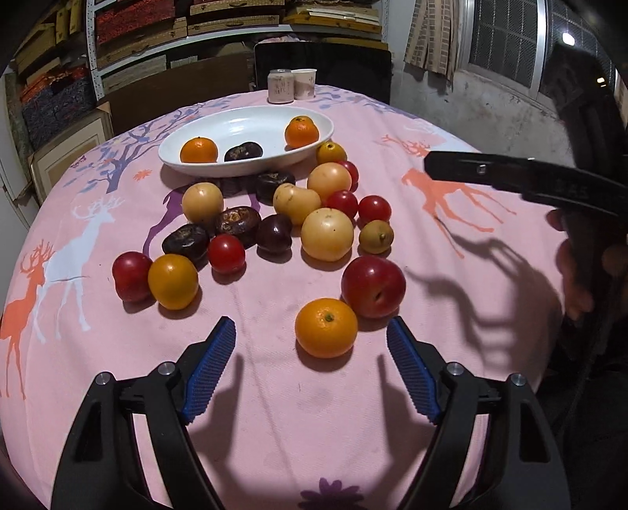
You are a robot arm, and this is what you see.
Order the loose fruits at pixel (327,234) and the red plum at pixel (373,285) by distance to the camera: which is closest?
red plum
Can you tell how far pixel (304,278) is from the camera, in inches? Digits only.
7.0
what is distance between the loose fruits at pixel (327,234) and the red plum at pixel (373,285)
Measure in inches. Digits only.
2.1
